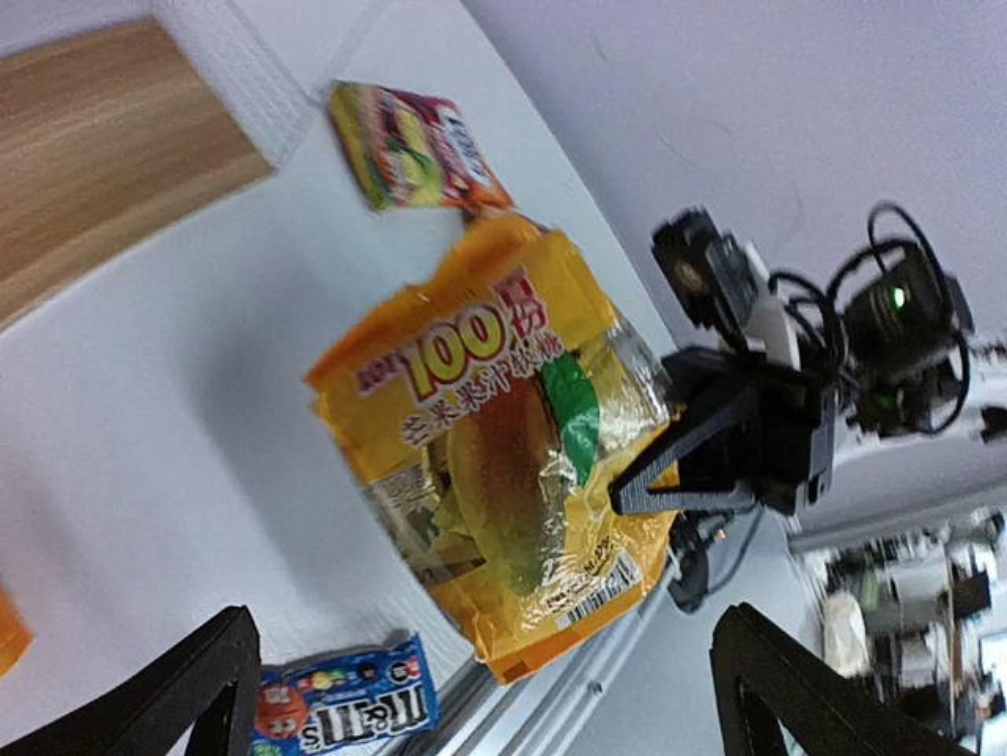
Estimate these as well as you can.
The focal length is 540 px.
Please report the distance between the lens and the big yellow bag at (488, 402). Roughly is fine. 20 cm from the camera.
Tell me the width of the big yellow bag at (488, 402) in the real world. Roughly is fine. Somewhere near 13 cm.
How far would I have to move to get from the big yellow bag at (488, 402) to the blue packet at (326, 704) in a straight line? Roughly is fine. The distance is about 19 cm.
